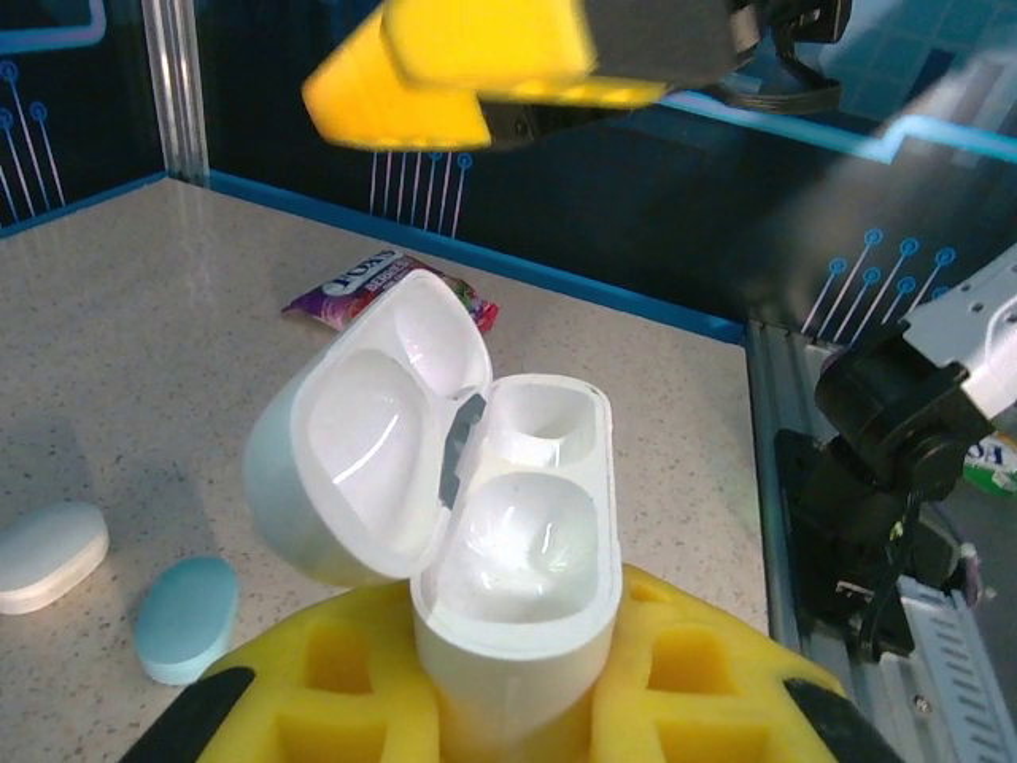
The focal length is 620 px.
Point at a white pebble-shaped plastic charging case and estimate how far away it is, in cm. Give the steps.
Pixel: (51, 549)
Endpoints: (54, 504), (54, 600)
Size in pixels = 600 - 504 = 96 px
True size ~ 4.9 cm
Depth = focal length * true size / size in pixels = 620 * 4.9 / 96 = 31.6 cm
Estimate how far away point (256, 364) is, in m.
0.49
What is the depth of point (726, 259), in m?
0.69
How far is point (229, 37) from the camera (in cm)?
70.6
